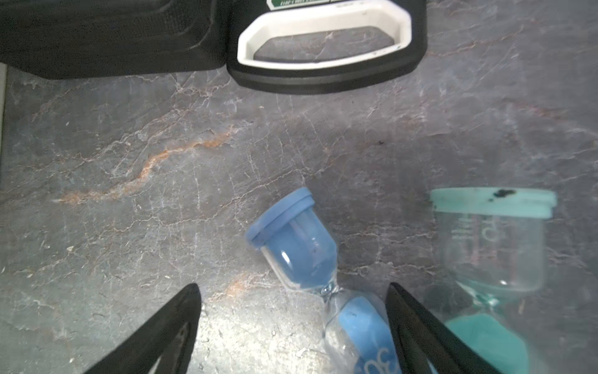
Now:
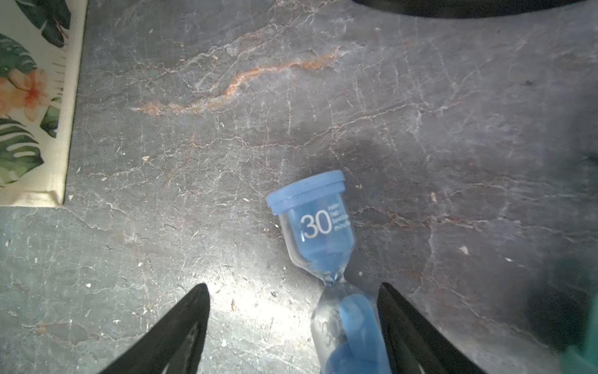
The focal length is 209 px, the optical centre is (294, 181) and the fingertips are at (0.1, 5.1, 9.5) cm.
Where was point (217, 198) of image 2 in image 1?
[141, 279]
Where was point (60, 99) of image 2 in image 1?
out of view
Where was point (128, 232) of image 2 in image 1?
[57, 328]
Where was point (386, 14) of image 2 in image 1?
[267, 94]
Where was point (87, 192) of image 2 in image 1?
[13, 292]
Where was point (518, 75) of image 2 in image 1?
[372, 137]
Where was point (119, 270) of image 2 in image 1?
[51, 371]
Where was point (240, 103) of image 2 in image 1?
[154, 184]
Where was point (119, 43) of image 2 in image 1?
[38, 137]
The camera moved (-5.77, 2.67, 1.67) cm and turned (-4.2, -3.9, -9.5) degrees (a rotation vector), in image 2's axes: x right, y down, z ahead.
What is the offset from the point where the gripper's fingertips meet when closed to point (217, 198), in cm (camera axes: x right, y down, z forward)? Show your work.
Same point in image 1: (141, 279)
Lens distortion: small
With the camera's turn undone = (141, 279) rotated by (4.2, 3.9, 9.5) degrees = (154, 234)
Disparity in x = 154 - 217 = -63 px
Pixels from centre = 154 - 294 = -140 px
Depth = (focal length * move right - pixels from centre * move ahead) / disparity = (209 * (-5.77) - (-140) * 1.67) / (-63) = (-1205.93 - (-233.8)) / (-63) = -972.13 / (-63) = 15.4 cm
Right of the camera = (x - centre x) * depth / focal length = (217 - 294) * 15.4 / 209 = -5.7 cm
Down from the camera = (y - centre y) * depth / focal length = (198 - 181) * 15.4 / 209 = 1.3 cm
From the fingertips = (right, down, depth) - fingertips = (-5.7, 1.3, 15.4) - (0.1, 5.1, 9.5) = (-5.8, -3.8, 5.9) cm
Is that point where the fingertips would close? no
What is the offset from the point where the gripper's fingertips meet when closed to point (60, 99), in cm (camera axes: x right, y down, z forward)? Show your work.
Same point in image 1: out of view, so can't triangulate
Depth ~ 19.0 cm
Right of the camera ~ -21.3 cm
Down from the camera ~ -6.9 cm
From the fingertips = (right, down, depth) - fingertips = (-21.3, -6.9, 19.0) - (0.1, 5.1, 9.5) = (-21.4, -12.0, 9.5) cm
Is that point where the fingertips would close? no
